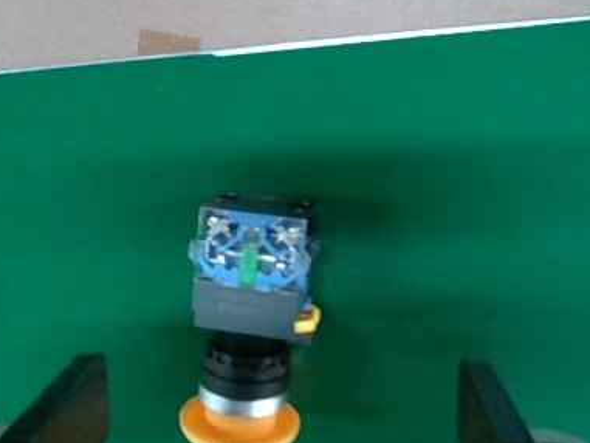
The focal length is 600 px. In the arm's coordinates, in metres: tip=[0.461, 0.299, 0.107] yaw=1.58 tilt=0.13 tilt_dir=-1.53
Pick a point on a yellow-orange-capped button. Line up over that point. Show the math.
Yellow-orange-capped button: at (250, 318)
Where the gripper would land: (298, 347)
Error right in the picture ~ -0.014 m
Error up in the picture ~ 0.010 m
Picture right, in the arm's axes = (cos(yaw), sin(yaw)) = (cos(1.58), sin(1.58)) = (-0.009, 1.000)
Picture up, in the arm's axes = (-sin(yaw), cos(yaw)) = (-1.000, -0.009)
Move = error right * picture right + error up * picture up = -0.014 * (-0.009, 1.000) + 0.010 * (-1.000, -0.009) = (-0.010, -0.014) m
Target = tip + move = (0.461, 0.299) + (-0.010, -0.014) = (0.451, 0.285) m
Distance to move = sqrt((-0.010)**2 + (-0.014)**2) = 0.017 m
Lined up already (within 0.02 m)? 0.017 < 0.02, so yes
